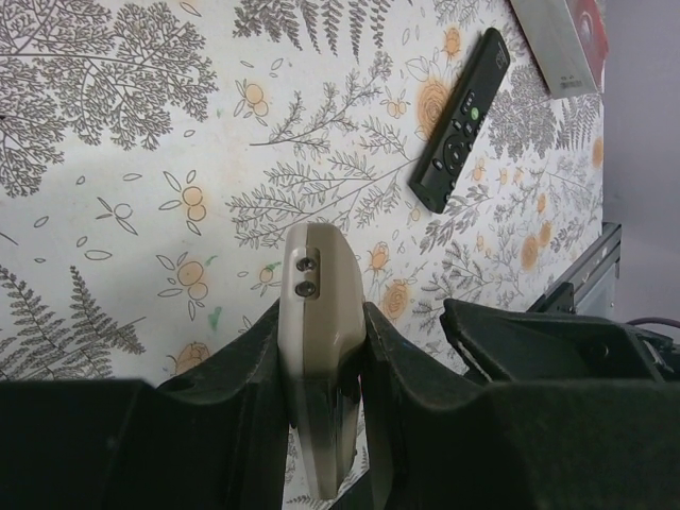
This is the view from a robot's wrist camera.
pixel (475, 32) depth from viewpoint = 326 millimetres
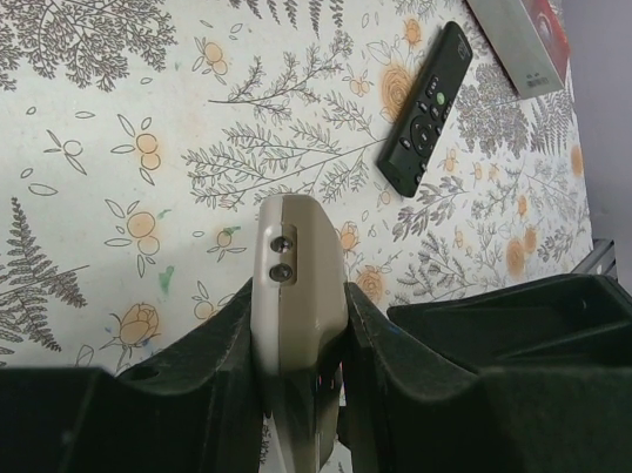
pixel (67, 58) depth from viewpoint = 183 millimetres
